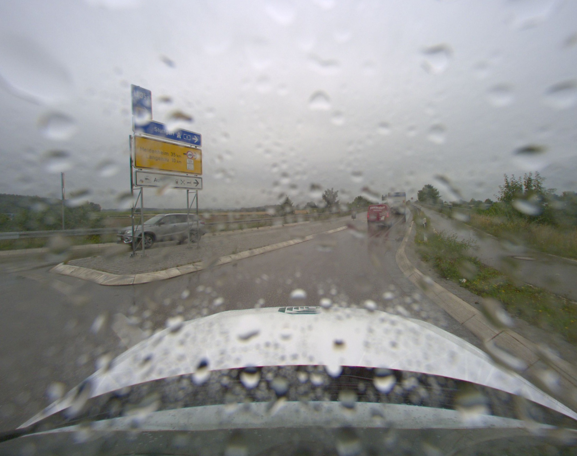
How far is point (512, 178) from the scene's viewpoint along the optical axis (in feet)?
56.6

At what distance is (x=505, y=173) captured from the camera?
17.8 meters

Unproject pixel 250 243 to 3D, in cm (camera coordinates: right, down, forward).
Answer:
(-162, 65, 1115)

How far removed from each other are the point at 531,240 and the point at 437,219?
17955 mm

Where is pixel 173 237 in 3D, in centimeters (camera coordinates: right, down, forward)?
(-577, 43, 1301)

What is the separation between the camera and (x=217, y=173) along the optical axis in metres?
9.66

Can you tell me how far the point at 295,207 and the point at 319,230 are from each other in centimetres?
2113

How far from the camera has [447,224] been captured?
19.6 m

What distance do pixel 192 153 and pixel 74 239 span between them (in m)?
9.88

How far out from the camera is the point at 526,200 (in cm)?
1663

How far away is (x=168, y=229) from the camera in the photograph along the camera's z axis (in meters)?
12.8

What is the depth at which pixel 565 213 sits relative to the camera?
14.9 metres

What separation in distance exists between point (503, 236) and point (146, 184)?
47.1ft

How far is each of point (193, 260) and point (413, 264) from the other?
602 cm

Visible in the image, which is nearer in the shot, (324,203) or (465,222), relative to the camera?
(465,222)

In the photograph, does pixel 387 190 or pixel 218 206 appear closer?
pixel 218 206

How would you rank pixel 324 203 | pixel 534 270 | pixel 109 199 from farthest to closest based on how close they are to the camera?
pixel 324 203
pixel 109 199
pixel 534 270

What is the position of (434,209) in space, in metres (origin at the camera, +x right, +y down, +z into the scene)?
(29.54, -3.75, 50.84)

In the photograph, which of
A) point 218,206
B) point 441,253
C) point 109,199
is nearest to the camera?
point 441,253

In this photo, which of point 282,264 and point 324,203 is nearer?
point 282,264

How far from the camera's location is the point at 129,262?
7.53m

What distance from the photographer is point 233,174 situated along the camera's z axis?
977cm

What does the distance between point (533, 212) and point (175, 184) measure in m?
21.0
